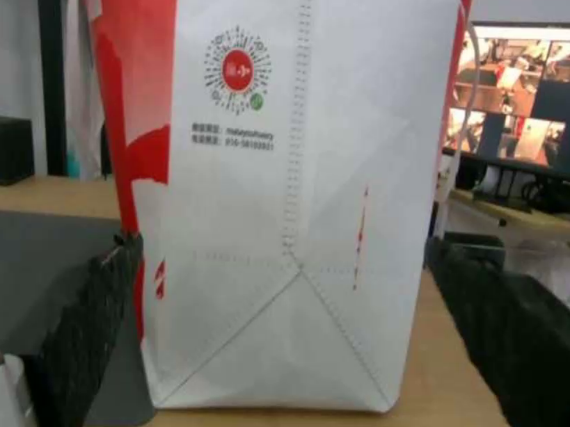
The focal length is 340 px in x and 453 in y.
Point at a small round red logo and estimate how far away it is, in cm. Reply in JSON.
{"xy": [238, 67], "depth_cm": 22.6}
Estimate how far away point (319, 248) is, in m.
0.241
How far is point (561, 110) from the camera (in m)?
1.152
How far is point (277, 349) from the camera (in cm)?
25.0
